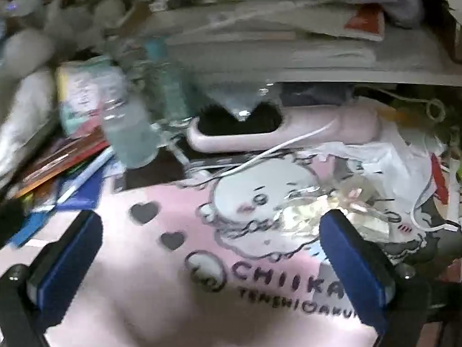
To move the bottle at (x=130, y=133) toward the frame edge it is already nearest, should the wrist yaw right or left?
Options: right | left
right
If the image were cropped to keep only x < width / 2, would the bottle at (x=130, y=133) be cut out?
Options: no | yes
no
